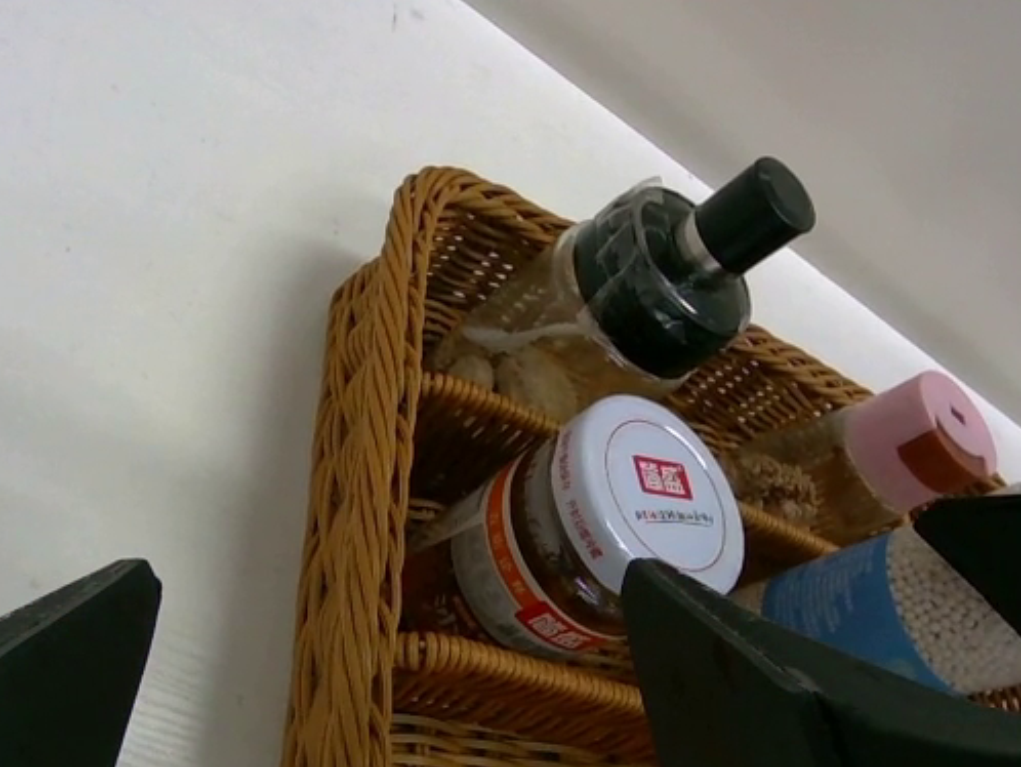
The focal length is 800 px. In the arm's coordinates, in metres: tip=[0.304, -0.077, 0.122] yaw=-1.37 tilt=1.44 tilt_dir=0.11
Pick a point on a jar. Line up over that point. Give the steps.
Jar: pixel (519, 569)
Spot straight below the gripper: (197, 712)
Offset right in the picture ≈ 0.061 m
Offset up in the picture ≈ 0.029 m
Picture right, in the arm's axes = (cos(yaw), sin(yaw)) = (cos(-1.37), sin(-1.37)) = (0.199, -0.980)
Picture up, in the arm's axes = (-sin(yaw), cos(yaw)) = (0.980, 0.199)
Move = offset right * picture right + offset up * picture up = 0.061 * (0.199, -0.980) + 0.029 * (0.980, 0.199) = (0.041, -0.054) m
Goal = tip + move = (0.304, -0.077) + (0.041, -0.054) = (0.345, -0.131) m
Length of the move = sqrt(0.041^2 + (-0.054)^2) = 0.068 m
Lined up to begin with (within 0.02 m)? 0.068 >= 0.02, so no
